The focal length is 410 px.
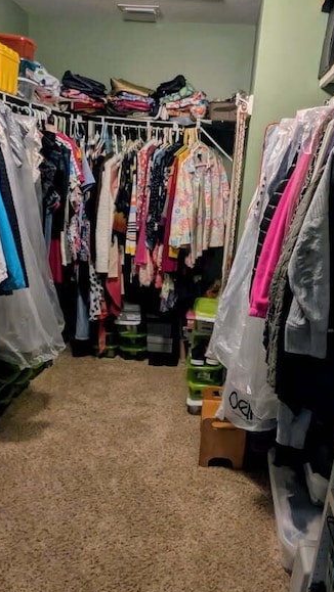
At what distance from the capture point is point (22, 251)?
81.4 inches

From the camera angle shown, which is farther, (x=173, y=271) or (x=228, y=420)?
(x=173, y=271)

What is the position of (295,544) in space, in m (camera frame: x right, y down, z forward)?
(0.46, 0.89, 1.37)

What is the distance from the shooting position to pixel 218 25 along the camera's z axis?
305 centimetres

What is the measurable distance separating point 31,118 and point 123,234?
88cm

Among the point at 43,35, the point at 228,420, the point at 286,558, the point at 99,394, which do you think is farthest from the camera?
the point at 43,35

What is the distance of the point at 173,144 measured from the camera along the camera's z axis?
2801 mm

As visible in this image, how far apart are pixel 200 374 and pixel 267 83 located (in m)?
1.62

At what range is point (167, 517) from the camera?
1662 millimetres

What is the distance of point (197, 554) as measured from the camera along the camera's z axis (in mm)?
1491

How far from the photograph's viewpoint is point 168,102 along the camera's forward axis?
9.60 feet

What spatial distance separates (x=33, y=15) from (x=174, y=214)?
197cm

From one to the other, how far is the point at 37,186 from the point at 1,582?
75.6 inches

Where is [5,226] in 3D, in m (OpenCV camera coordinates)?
(-0.69, -0.30, 1.86)

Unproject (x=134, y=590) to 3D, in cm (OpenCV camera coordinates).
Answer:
(-10, 101, 137)

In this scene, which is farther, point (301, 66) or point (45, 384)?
point (45, 384)

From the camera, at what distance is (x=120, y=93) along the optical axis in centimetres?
297

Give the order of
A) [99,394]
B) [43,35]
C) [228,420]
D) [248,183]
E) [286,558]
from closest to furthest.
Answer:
[286,558] < [228,420] < [248,183] < [99,394] < [43,35]

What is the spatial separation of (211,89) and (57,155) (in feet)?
4.59

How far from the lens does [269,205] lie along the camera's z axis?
4.76 feet

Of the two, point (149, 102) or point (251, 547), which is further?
point (149, 102)

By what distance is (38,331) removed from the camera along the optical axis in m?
2.25

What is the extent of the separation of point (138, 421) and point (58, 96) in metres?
2.13
